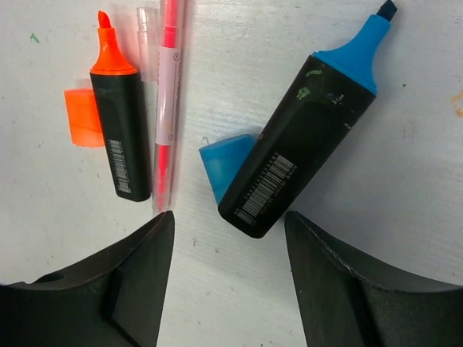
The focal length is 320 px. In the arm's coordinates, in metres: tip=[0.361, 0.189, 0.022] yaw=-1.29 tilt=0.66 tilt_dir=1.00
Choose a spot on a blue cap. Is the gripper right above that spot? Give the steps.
Blue cap: pixel (223, 163)
Spot straight below the gripper: (230, 202)
Gap right in the picture ≈ -0.003 m
Gap up in the picture ≈ 0.020 m
Picture right, in the arm's axes = (cos(yaw), sin(yaw)) = (cos(-1.29), sin(-1.29)) = (0.277, -0.961)
Picture up, in the arm's axes = (-sin(yaw), cos(yaw)) = (0.961, 0.277)
Move = gap right * picture right + gap up * picture up = -0.003 * (0.277, -0.961) + 0.020 * (0.961, 0.277) = (0.018, 0.008) m
Target = tip + move = (0.361, 0.189) + (0.018, 0.008) = (0.379, 0.197) m
Length of the move = sqrt(0.018^2 + 0.008^2) = 0.01970 m
Lined up (within 0.02 m)? 0.01970 < 0.02, so yes
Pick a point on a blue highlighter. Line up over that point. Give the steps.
Blue highlighter: pixel (298, 151)
Spot straight below the gripper: (230, 202)
Gap right in the picture ≈ 0.033 m
Gap up in the picture ≈ 0.034 m
Picture right, in the arm's axes = (cos(yaw), sin(yaw)) = (cos(-1.29), sin(-1.29)) = (0.277, -0.961)
Picture up, in the arm's axes = (-sin(yaw), cos(yaw)) = (0.961, 0.277)
Move = gap right * picture right + gap up * picture up = 0.033 * (0.277, -0.961) + 0.034 * (0.961, 0.277) = (0.042, -0.022) m
Target = tip + move = (0.361, 0.189) + (0.042, -0.022) = (0.403, 0.167) m
Length of the move = sqrt(0.042^2 + (-0.022)^2) = 0.047 m
Lined up already (within 0.02 m)? 0.047 >= 0.02, so no
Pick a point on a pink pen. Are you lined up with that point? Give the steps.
Pink pen: pixel (167, 88)
Spot straight below the gripper: (230, 202)
Gap right in the picture ≈ -0.036 m
Gap up in the picture ≈ 0.050 m
Picture right, in the arm's axes = (cos(yaw), sin(yaw)) = (cos(-1.29), sin(-1.29)) = (0.277, -0.961)
Picture up, in the arm's axes = (-sin(yaw), cos(yaw)) = (0.961, 0.277)
Move = gap right * picture right + gap up * picture up = -0.036 * (0.277, -0.961) + 0.050 * (0.961, 0.277) = (0.038, 0.048) m
Target = tip + move = (0.361, 0.189) + (0.038, 0.048) = (0.399, 0.237) m
Length of the move = sqrt(0.038^2 + 0.048^2) = 0.061 m
Lined up (within 0.02 m)? 0.061 >= 0.02, so no
